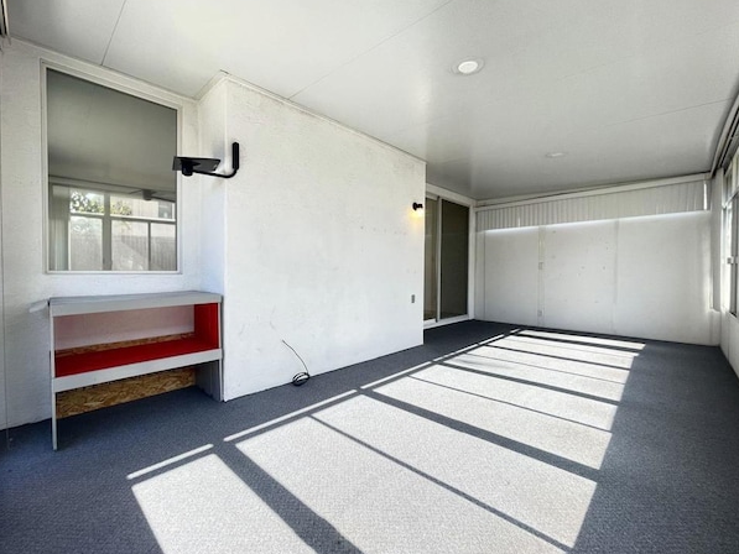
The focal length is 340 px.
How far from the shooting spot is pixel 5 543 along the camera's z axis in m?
1.41

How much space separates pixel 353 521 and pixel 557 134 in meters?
4.30

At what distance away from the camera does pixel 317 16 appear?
7.09ft

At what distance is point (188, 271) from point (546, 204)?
649 cm

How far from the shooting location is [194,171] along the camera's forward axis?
106 inches

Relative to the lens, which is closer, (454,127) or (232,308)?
(232,308)

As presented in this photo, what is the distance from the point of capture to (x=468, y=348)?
5037 millimetres

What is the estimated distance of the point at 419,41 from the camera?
2398 millimetres

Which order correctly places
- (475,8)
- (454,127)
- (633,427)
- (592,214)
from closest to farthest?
1. (475,8)
2. (633,427)
3. (454,127)
4. (592,214)

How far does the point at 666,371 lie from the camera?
4042 mm

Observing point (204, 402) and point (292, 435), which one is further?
point (204, 402)

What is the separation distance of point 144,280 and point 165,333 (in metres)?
0.53

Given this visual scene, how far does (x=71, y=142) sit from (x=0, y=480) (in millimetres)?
2340

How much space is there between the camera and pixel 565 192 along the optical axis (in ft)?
21.8

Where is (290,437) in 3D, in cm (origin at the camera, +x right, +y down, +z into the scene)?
(-55, 110, 236)

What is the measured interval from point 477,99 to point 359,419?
3021 millimetres

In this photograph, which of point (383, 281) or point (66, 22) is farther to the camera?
point (383, 281)

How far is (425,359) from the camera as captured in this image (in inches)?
172

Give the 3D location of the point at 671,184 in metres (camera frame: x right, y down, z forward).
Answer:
(4.84, -1.48, 5.65)

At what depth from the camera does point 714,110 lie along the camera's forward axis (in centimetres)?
338

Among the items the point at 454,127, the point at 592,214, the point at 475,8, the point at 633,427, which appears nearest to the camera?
the point at 475,8

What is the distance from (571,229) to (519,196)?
1.19 metres

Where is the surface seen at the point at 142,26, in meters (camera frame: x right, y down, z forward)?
(-1.53, -1.69, 2.25)
